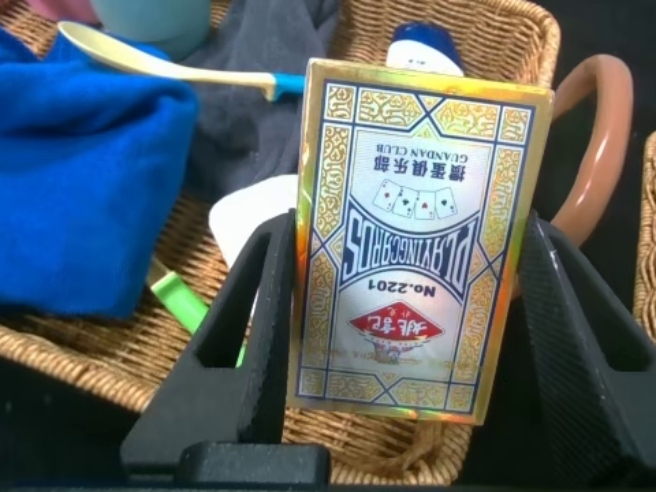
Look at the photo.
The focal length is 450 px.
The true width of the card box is 2.5 inches.
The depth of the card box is 4.8 inches.
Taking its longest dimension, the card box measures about 3.9 inches.
